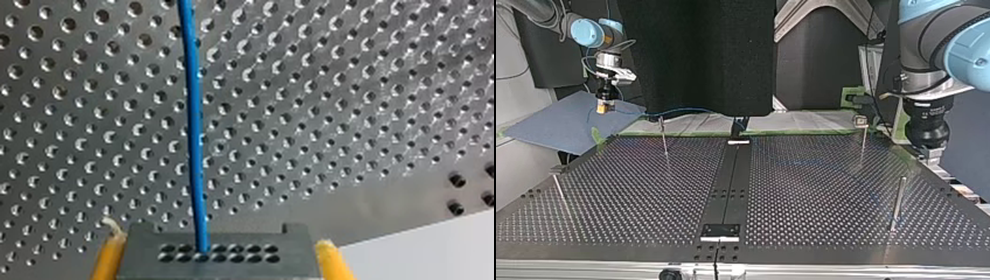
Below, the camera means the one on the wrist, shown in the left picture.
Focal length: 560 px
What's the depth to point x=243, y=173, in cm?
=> Roughly 42.1 cm
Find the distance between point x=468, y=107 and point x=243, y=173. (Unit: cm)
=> Roughly 17.2 cm
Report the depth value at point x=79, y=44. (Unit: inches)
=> Roughly 13.5 in
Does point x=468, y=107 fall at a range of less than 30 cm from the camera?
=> No
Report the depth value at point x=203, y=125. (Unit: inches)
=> Roughly 15.3 in
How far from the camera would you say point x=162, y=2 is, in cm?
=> Roughly 34.2 cm
